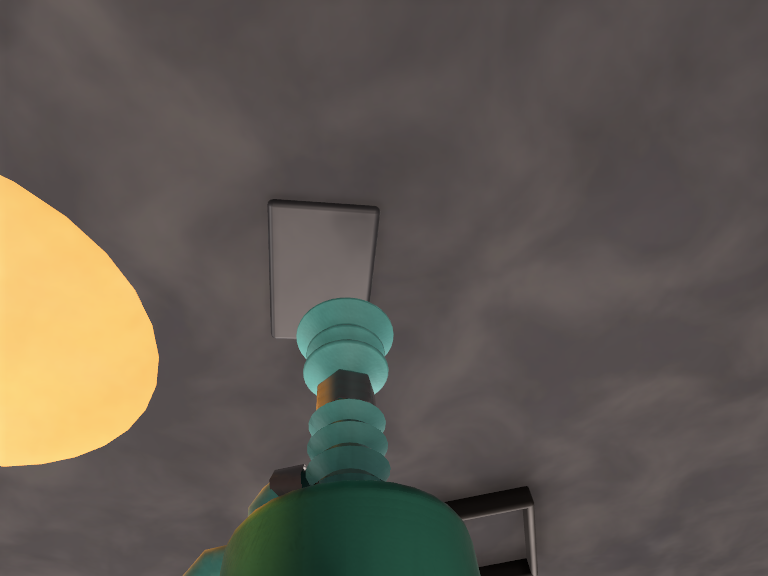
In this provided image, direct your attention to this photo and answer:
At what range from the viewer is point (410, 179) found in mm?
146

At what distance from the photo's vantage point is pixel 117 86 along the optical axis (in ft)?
0.41

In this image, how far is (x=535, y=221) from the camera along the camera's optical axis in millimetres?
158

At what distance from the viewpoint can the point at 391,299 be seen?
171 millimetres

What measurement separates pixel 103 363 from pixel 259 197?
91 mm

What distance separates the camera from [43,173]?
5.37 inches

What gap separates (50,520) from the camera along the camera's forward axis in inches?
9.00

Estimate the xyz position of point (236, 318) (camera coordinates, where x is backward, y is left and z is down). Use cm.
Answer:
(-17.1, 5.3, 1.1)

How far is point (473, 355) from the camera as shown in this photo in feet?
0.62

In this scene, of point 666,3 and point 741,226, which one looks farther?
point 741,226

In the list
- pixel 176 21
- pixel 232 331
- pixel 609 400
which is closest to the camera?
pixel 176 21

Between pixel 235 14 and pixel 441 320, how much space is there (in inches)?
4.55

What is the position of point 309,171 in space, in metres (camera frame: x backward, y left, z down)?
(-0.142, 0.022, -0.035)

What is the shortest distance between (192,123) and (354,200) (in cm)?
5.0

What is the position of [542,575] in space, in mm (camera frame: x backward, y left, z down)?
(-302, -100, 182)

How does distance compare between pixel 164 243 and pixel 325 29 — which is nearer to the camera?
pixel 325 29

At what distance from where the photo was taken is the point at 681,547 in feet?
0.97

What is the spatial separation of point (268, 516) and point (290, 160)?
0.10m

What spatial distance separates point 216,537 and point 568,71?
26.1 centimetres

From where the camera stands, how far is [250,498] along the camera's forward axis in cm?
23.2

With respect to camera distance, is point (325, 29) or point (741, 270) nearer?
point (325, 29)

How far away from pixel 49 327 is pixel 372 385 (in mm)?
124

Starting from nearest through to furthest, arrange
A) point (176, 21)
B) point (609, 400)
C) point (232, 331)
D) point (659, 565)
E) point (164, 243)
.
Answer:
point (176, 21) < point (164, 243) < point (232, 331) < point (609, 400) < point (659, 565)
